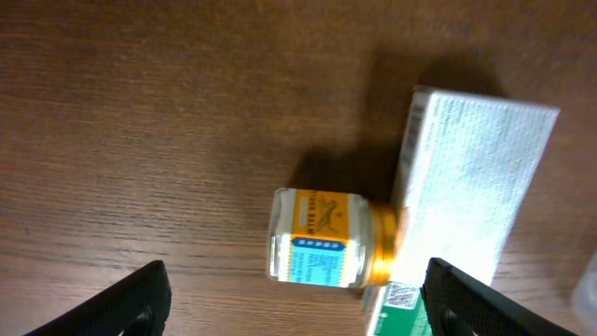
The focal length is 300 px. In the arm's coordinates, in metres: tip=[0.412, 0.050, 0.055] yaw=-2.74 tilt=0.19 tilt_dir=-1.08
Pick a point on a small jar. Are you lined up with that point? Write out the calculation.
Small jar: at (332, 230)
Spot straight below the gripper: (298, 230)
Offset right in the picture ~ 0.014 m
Offset up in the picture ~ 0.000 m
Picture right, in the arm's axes = (cos(yaw), sin(yaw)) = (cos(-2.74), sin(-2.74)) = (-0.920, -0.391)
Picture up, in the arm's axes = (-sin(yaw), cos(yaw)) = (0.391, -0.920)
Move = offset right * picture right + offset up * picture up = 0.014 * (-0.920, -0.391) + 0.000 * (0.391, -0.920) = (-0.013, -0.005) m
Target = tip + move = (0.412, 0.050) + (-0.013, -0.005) = (0.399, 0.045) m
Length of the move = sqrt((-0.013)**2 + (-0.005)**2) = 0.014 m
Lined up (within 0.02 m)? 0.014 < 0.02, so yes
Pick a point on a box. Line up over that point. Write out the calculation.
Box: at (476, 141)
Spot straight below the gripper: (298, 230)
Offset right in the picture ~ 0.074 m
Offset up in the picture ~ 0.036 m
Picture right, in the arm's axes = (cos(yaw), sin(yaw)) = (cos(-2.74), sin(-2.74)) = (-0.920, -0.391)
Picture up, in the arm's axes = (-sin(yaw), cos(yaw)) = (0.391, -0.920)
Move = offset right * picture right + offset up * picture up = 0.074 * (-0.920, -0.391) + 0.036 * (0.391, -0.920) = (-0.054, -0.062) m
Target = tip + move = (0.412, 0.050) + (-0.054, -0.062) = (0.358, -0.012) m
Length of the move = sqrt((-0.054)**2 + (-0.062)**2) = 0.082 m
Lined up to begin with (within 0.02 m)? 0.082 >= 0.02, so no
